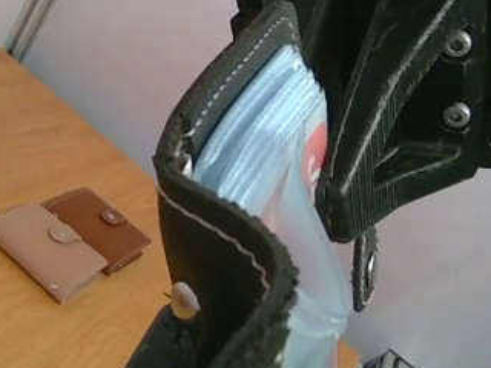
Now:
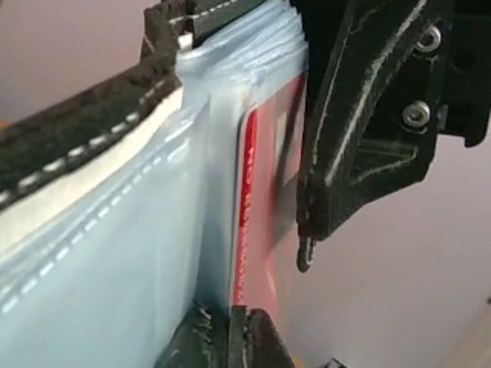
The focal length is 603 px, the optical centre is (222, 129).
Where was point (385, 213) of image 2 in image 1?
[449, 203]
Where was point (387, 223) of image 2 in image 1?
[450, 212]
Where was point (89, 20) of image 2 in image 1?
[149, 1]
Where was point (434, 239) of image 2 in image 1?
out of view
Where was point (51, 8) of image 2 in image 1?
out of view
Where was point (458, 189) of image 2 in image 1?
out of view
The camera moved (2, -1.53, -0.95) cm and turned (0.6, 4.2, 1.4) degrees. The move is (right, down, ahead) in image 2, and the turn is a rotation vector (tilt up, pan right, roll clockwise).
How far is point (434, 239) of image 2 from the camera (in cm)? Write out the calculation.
In image 1: out of view, so can't triangulate
Estimated depth ~ 78.6 cm
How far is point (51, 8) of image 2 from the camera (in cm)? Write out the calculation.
In image 1: out of view, so can't triangulate
Estimated depth ~ 89.6 cm
